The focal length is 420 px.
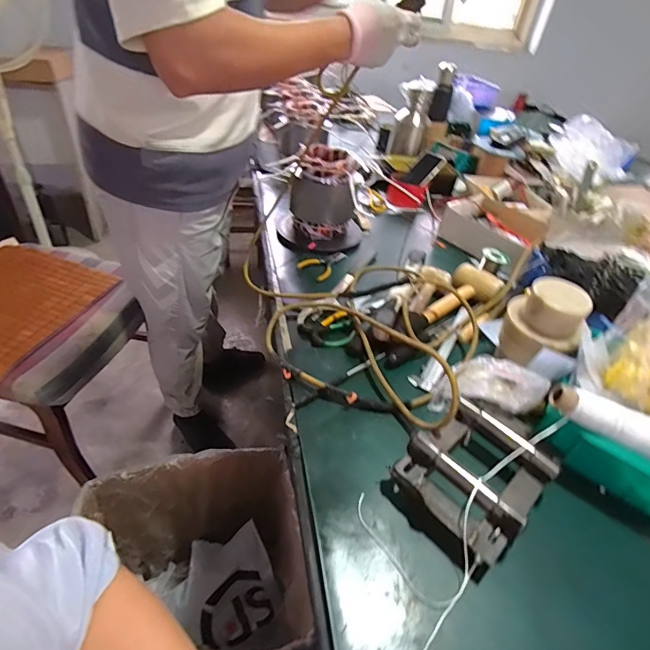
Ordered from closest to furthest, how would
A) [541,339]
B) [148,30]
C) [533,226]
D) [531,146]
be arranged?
[148,30] < [541,339] < [533,226] < [531,146]

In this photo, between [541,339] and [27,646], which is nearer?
[27,646]

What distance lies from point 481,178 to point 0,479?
170.0 centimetres

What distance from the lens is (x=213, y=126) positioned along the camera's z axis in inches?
29.94

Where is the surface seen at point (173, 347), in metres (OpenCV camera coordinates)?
(-0.384, 0.056, 1.050)

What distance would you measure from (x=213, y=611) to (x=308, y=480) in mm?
565

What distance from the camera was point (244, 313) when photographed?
181.3cm

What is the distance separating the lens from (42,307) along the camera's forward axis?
0.94 meters

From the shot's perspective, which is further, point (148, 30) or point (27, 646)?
point (148, 30)

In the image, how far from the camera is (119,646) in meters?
0.27

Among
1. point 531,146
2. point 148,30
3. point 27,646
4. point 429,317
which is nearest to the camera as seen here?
point 27,646

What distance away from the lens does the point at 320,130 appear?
1.23 m

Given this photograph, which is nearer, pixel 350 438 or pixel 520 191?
pixel 350 438

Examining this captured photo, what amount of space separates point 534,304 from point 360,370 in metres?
0.27

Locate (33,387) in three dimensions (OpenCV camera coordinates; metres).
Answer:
(-0.565, 0.121, 0.804)

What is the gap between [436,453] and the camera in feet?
1.56

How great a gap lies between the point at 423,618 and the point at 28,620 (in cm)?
32.6

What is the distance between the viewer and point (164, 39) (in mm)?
497

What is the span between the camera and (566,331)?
581 millimetres

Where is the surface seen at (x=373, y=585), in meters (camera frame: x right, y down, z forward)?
(0.049, 0.258, 0.412)

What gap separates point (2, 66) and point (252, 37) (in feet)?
4.34

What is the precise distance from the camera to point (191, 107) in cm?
70.8

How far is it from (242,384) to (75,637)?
1382mm
